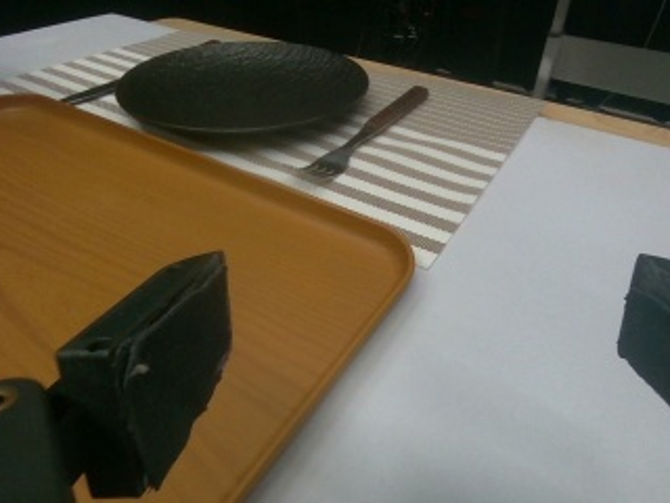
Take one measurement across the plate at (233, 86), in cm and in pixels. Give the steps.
Real span ≈ 20.3 cm
Edge pixels: (118, 88), (365, 88)
Span in the image = 365 - 118 = 247 px
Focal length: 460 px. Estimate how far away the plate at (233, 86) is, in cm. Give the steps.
Depth = focal length × real span / span in the image = 460 × 20.3 / 247 = 37.8 cm
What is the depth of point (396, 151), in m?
0.35
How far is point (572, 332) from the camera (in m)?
0.22
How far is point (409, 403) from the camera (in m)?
0.19
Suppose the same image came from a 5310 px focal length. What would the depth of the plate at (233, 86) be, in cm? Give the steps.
Depth = focal length × real span / span in the image = 5310 × 20.3 / 247 = 436.4 cm
